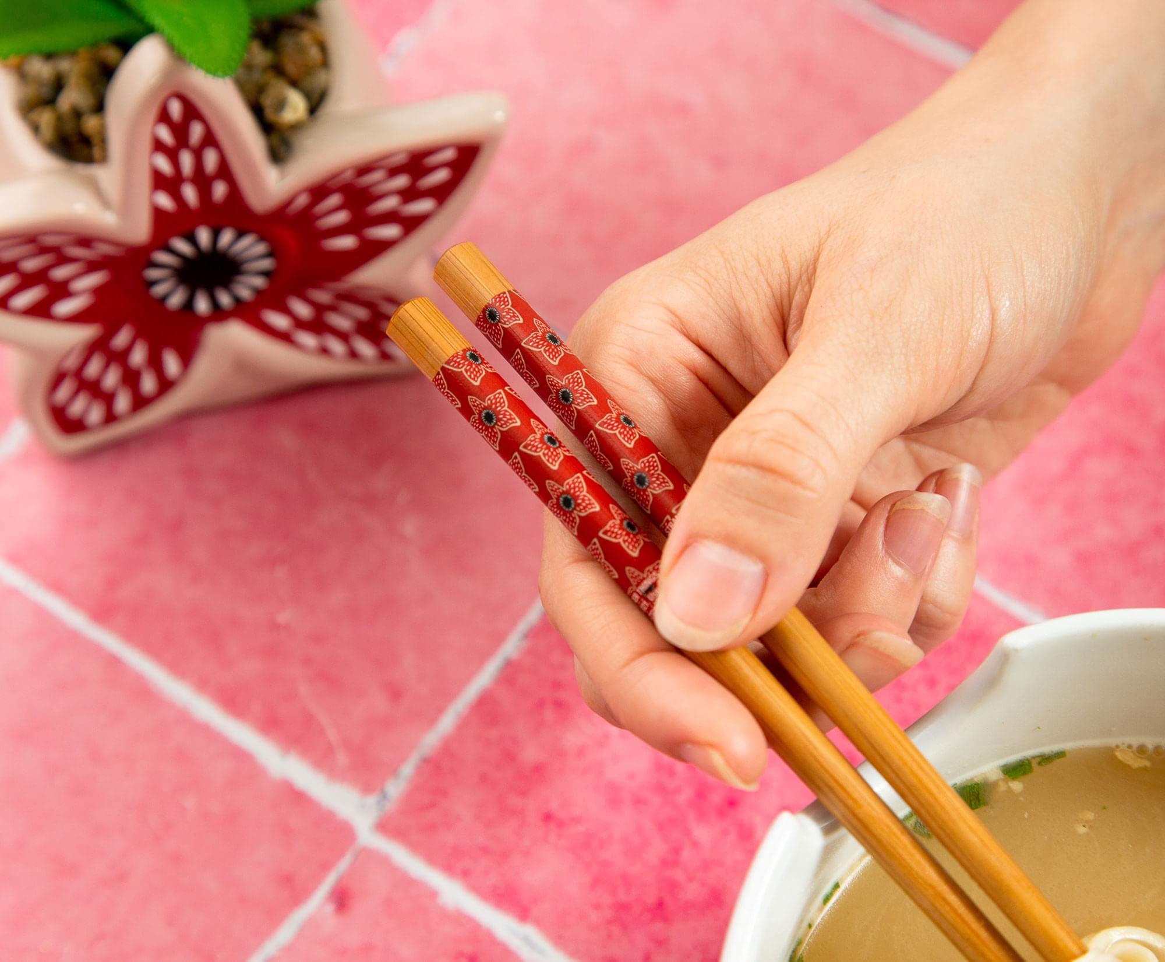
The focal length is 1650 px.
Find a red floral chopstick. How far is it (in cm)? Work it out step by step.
Pixel: (551, 473)
Endpoints: (448, 359), (653, 606)
Size in pixels = √((653 − 448)² + (606 − 359)²) = 321 px
True size ≈ 5.5 cm
Depth = focal length × true size ÷ size in pixels = 1650 × 5.5 ÷ 321 = 28.3 cm
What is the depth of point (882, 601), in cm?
31.3
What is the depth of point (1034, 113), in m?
0.33
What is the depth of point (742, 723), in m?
0.27
